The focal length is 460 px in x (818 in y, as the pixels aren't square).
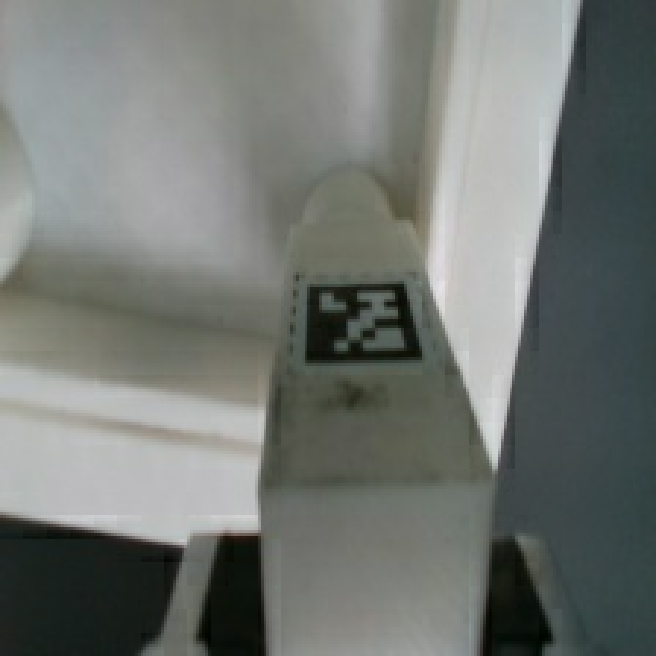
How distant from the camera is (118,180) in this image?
0.143 metres

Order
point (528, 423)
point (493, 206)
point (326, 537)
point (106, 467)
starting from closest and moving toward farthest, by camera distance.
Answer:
point (326, 537) → point (493, 206) → point (106, 467) → point (528, 423)

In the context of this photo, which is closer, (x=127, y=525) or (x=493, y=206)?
(x=493, y=206)

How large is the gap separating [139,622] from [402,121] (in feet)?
0.489

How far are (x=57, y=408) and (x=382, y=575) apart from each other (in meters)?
0.112

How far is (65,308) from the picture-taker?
0.150 meters

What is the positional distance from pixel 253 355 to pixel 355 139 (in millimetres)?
50

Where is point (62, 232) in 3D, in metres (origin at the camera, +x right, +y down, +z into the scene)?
(-0.085, -0.016, 0.147)

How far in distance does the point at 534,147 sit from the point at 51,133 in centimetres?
13.6

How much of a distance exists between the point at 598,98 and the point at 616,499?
0.086 meters

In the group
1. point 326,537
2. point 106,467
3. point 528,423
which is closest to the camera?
point 326,537

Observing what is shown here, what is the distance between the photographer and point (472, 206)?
0.117 metres

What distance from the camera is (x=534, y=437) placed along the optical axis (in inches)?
6.55

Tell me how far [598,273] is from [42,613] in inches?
8.64

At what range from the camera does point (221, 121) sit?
138 millimetres

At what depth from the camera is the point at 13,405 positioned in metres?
0.134

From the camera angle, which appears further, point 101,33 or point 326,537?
point 101,33

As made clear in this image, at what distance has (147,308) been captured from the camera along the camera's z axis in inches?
6.03

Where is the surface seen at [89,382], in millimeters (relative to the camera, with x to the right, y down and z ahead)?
(-69, 10, 132)

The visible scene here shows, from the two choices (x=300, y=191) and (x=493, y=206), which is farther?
(x=300, y=191)

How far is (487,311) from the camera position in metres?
0.124

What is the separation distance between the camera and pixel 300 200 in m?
0.144

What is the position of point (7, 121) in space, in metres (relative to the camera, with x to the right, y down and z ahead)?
(-0.097, -0.034, 0.138)
